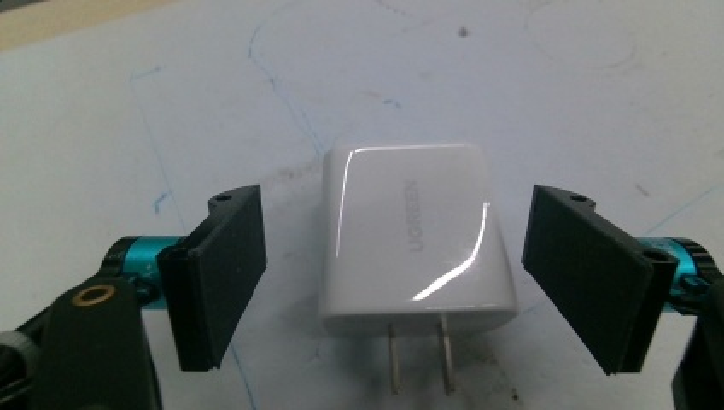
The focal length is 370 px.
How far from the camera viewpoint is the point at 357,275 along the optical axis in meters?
0.094

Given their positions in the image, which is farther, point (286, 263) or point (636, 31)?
point (636, 31)

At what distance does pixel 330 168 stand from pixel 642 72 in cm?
14.7

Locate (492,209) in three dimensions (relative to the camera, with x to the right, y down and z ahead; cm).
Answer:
(3.2, 0.1, 9.2)

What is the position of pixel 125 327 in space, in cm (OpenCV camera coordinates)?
(-3.5, 1.8, 5.4)

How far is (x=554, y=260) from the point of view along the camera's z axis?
0.084 meters

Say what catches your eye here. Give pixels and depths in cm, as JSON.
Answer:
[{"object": "white wall charger", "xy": [419, 234], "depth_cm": 9.9}]

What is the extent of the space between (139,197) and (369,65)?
0.105 m

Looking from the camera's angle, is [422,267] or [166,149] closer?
[422,267]

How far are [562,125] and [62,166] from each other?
0.191 meters

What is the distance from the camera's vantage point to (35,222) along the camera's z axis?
0.124 meters

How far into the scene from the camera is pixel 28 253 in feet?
0.390

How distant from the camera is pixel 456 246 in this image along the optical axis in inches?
3.84

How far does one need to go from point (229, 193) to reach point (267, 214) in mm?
35

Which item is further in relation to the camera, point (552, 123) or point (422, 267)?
point (552, 123)

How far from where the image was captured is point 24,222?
124 mm

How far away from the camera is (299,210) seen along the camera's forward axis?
12.6 centimetres

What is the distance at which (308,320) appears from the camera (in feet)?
0.355
